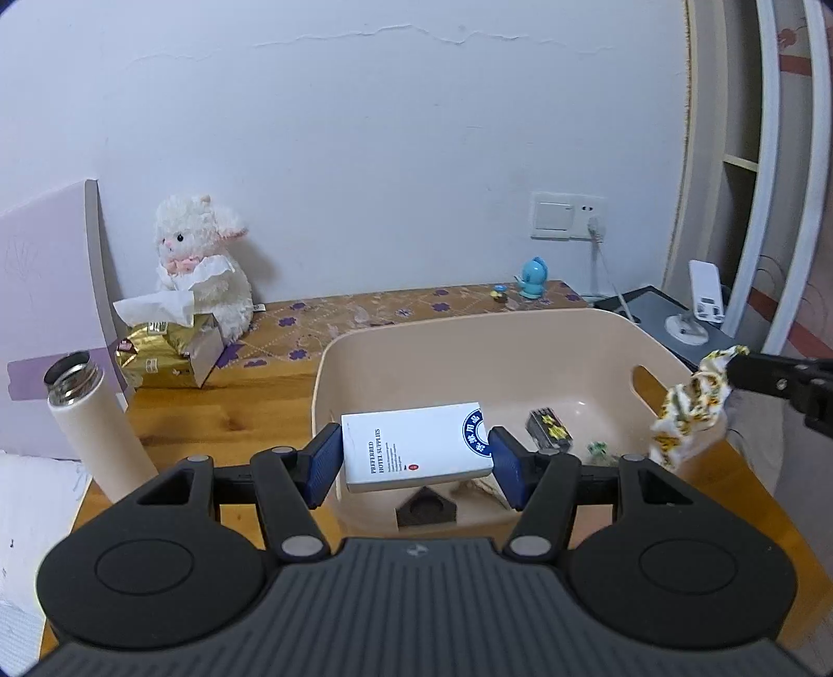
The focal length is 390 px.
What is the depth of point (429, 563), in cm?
5.6
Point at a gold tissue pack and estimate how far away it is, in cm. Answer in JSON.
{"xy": [167, 352], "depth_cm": 42.9}
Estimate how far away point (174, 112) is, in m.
0.450
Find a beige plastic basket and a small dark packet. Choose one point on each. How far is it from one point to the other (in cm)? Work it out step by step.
Beige plastic basket: pixel (469, 360), depth ≈ 37.0 cm
Small dark packet: pixel (550, 435), depth ≈ 34.5 cm
Offset across the image ≈ 10.4 cm
Depth offset = 37.0 − 34.5 = 2.5 cm
Straight-line distance = √(offset across the image² + depth offset²) = √(10.4² + 2.5²) = 10.7 cm
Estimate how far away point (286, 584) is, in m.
0.049
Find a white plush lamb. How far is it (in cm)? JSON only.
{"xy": [201, 261], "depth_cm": 48.5}
